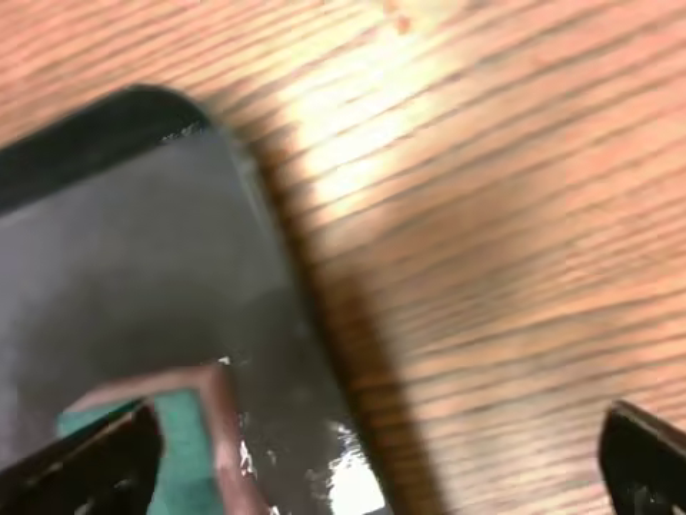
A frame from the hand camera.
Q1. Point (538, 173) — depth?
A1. Roughly 16.2 centimetres from the viewpoint.

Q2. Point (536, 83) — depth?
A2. Roughly 15.6 centimetres from the viewpoint.

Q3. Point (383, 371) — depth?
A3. Roughly 18.6 centimetres from the viewpoint.

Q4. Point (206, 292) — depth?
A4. Roughly 18.8 centimetres from the viewpoint.

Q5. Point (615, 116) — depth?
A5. Roughly 15.4 centimetres from the viewpoint.

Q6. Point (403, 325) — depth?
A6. Roughly 18.1 centimetres from the viewpoint.

